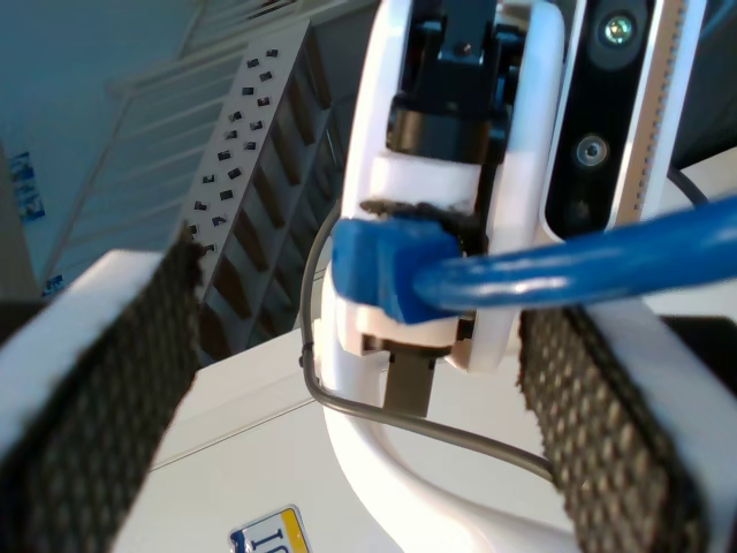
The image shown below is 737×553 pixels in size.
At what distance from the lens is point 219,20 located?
8.721ft

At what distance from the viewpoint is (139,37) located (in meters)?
2.792

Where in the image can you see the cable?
[599,263]
